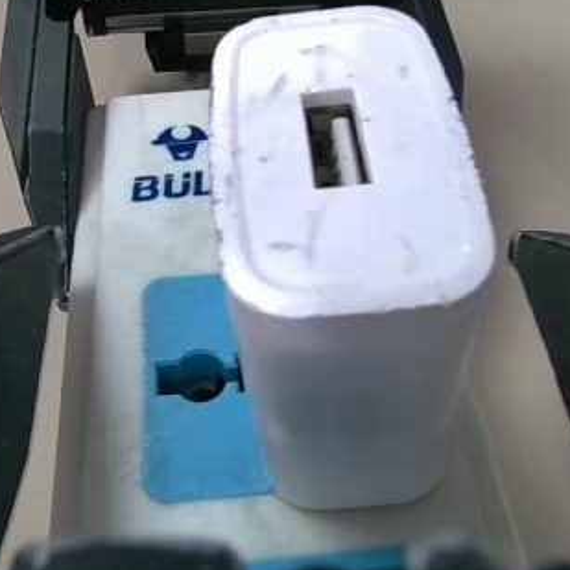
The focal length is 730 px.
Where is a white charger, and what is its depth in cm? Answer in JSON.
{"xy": [351, 213], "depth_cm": 7.6}
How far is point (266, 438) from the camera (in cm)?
8.8
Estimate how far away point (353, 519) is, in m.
0.09
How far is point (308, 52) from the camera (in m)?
0.09
